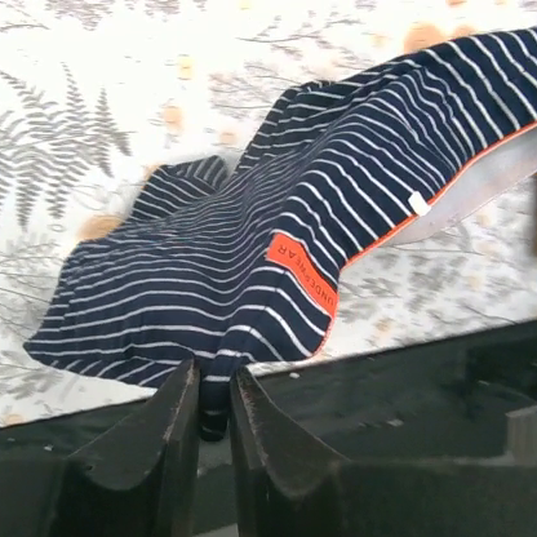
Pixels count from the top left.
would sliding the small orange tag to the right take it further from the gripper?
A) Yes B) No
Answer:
A
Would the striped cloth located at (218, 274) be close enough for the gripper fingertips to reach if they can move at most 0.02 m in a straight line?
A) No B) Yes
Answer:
A
